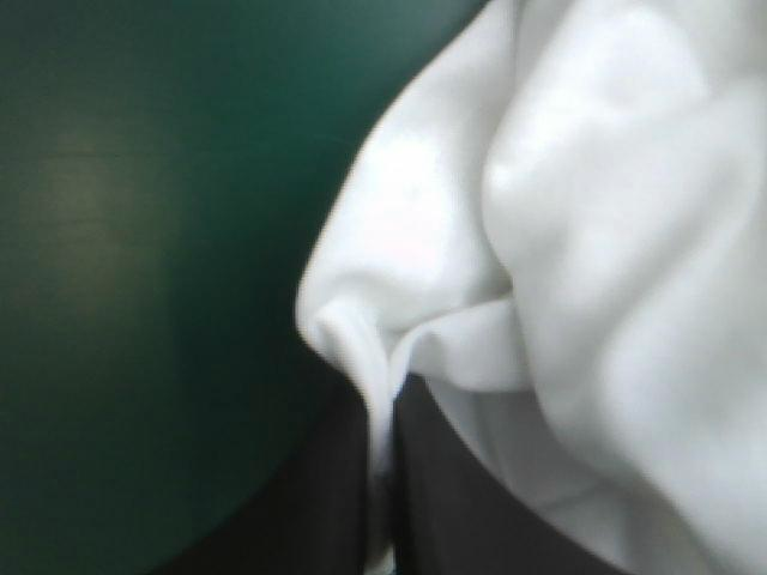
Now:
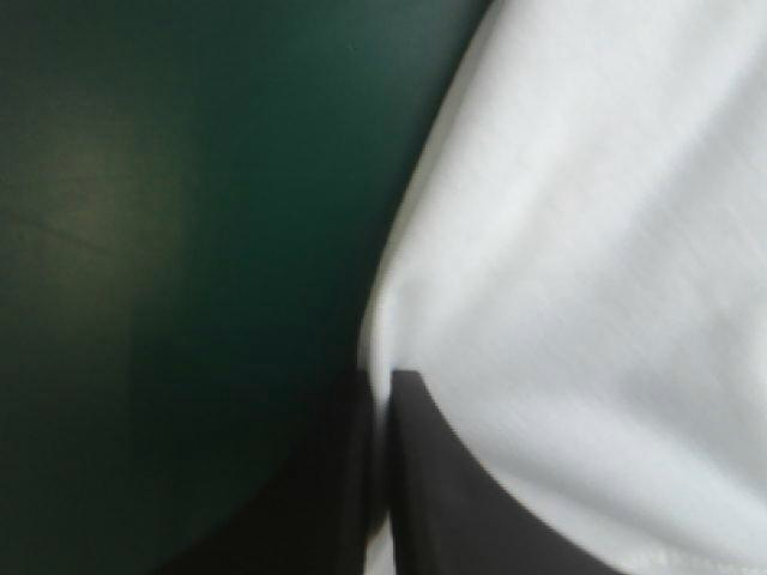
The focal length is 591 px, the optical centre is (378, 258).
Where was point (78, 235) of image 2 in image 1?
out of view
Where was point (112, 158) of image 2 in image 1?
out of view
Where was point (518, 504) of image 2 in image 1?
on the gripper
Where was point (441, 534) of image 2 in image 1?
on the gripper
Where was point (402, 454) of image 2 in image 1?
on the gripper
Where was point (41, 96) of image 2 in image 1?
out of view
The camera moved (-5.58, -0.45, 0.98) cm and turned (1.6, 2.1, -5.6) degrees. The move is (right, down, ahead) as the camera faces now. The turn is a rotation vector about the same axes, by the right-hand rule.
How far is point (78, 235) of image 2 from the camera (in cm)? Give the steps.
In image 1: out of view, so can't triangulate
Depth: about 11.2 cm
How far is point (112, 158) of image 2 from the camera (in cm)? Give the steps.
In image 1: out of view, so can't triangulate
Depth: about 11.0 cm
